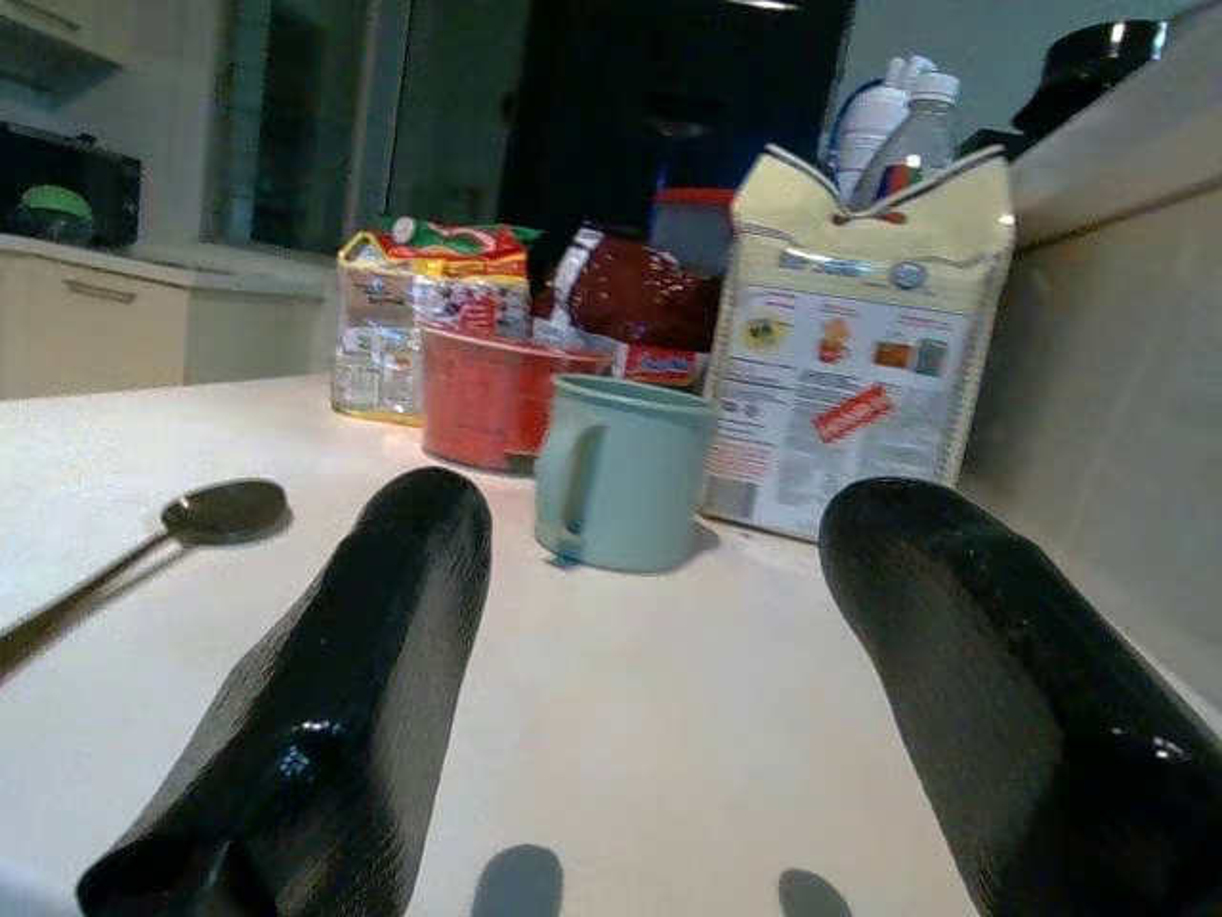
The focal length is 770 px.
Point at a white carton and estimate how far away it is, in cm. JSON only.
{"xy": [850, 363], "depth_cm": 43.6}
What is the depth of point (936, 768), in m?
0.079
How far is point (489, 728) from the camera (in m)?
0.211
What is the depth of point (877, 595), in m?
0.090
